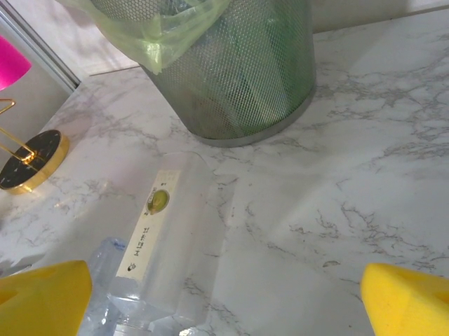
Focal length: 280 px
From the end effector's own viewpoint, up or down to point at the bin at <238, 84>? up
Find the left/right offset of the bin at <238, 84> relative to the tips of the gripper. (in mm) right by 12
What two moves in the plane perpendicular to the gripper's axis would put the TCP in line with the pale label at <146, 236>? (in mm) left by 79 / down by 102
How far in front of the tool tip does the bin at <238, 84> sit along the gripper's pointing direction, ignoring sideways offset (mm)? 239
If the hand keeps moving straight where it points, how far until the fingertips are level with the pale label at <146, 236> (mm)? 149
